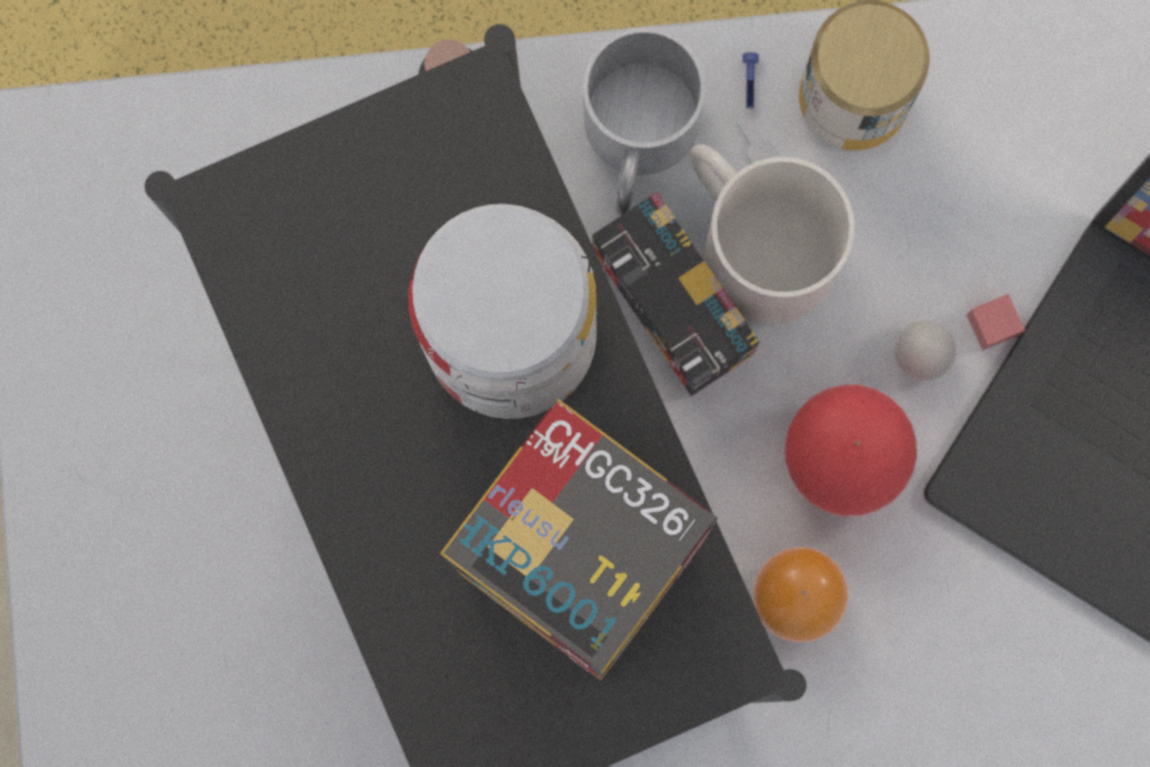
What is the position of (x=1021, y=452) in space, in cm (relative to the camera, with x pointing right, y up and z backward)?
(29.0, -4.5, -167.8)

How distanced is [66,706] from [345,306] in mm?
621

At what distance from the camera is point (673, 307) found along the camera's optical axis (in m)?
1.643

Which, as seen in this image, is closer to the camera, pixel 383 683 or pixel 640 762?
pixel 383 683

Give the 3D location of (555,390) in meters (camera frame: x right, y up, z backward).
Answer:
(-0.008, -0.003, -1.089)

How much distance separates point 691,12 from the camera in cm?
240.6

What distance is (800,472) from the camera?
1632mm

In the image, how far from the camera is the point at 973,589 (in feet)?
5.509

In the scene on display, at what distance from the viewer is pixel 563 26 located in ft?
7.892

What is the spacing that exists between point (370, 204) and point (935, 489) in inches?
24.81

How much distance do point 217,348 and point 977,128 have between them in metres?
0.523

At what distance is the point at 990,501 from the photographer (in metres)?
1.674

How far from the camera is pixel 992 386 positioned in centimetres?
168.3

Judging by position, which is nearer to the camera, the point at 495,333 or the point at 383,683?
the point at 495,333

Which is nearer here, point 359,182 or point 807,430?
point 359,182

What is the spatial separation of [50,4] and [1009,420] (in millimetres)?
1128

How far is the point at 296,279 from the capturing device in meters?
1.152
